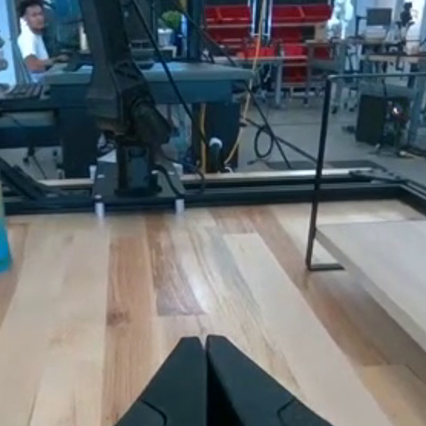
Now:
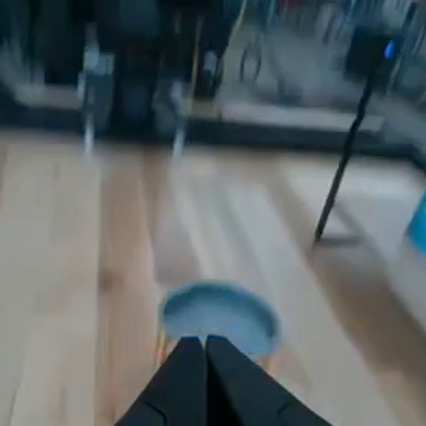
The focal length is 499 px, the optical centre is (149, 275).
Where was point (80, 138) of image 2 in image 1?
[92, 213]
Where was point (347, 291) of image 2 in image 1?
[335, 307]
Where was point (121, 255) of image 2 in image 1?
[127, 298]
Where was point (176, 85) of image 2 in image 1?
[177, 160]
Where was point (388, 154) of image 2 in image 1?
[378, 196]
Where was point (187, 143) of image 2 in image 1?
[187, 205]
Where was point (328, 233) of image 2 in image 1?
[316, 260]
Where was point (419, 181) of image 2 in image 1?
[406, 214]
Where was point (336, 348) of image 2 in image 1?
[324, 353]
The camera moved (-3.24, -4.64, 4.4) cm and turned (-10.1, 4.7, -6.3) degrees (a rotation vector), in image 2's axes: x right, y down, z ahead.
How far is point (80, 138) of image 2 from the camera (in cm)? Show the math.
In image 1: (92, 213)
Lens distortion: small
With the camera's turn undone = (92, 213) rotated by (10.1, -4.7, 6.3) degrees = (59, 111)
Disparity in y = 111 - 138 = -27 px
Pixels from centre = 111 - 275 = -164 px
Depth = (focal length * move down - pixels from centre * move ahead) / disparity = (499 * (-4.64) - (-164) * 4.4) / (-27) = (-2315.36 - (-721.6)) / (-27) = -1593.76 / (-27) = 59.0 cm
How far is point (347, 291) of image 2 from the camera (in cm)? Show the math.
In image 1: (335, 307)
Lens distortion: small
With the camera's turn undone = (335, 307) rotated by (10.1, -4.7, 6.3) degrees = (290, 237)
Disparity in x = 290 - 347 = -57 px
Pixels from centre = 290 - 149 = 141 px
Depth = (focal length * move right - pixels from centre * move ahead) / disparity = (499 * (-3.24) - 141 * 4.4) / (-57) = (-1616.76 - 620.4) / (-57) = -2237.16 / (-57) = 39.2 cm
